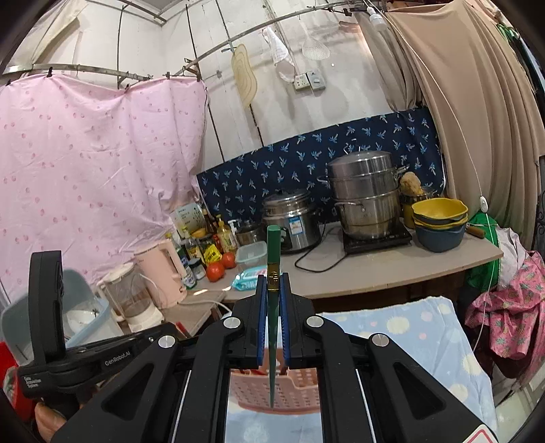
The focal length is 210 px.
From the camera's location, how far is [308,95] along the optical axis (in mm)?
1049

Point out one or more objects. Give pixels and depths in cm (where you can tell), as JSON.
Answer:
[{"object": "pink perforated basket", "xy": [293, 392], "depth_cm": 26.4}, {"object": "green utensil handle", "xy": [273, 245]}]

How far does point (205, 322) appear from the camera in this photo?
65.7 centimetres

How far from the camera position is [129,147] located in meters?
0.820

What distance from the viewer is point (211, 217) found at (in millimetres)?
1292

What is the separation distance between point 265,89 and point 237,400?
1.430m

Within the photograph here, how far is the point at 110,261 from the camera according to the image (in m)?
0.666

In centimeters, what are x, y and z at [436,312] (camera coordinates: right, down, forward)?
(42.3, 21.7, 39.7)

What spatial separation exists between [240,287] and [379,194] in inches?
24.42

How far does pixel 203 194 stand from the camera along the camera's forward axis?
4.401 ft

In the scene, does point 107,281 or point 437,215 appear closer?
point 107,281

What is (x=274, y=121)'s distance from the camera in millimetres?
1153

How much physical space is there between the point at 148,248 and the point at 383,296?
86.9cm

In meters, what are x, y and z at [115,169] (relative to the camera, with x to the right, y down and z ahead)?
(-0.717, -0.271, 0.727)

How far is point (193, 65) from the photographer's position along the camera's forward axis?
3.480 ft

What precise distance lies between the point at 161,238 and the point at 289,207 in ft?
2.228

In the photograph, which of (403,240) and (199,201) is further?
(199,201)

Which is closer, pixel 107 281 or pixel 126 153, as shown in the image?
pixel 107 281
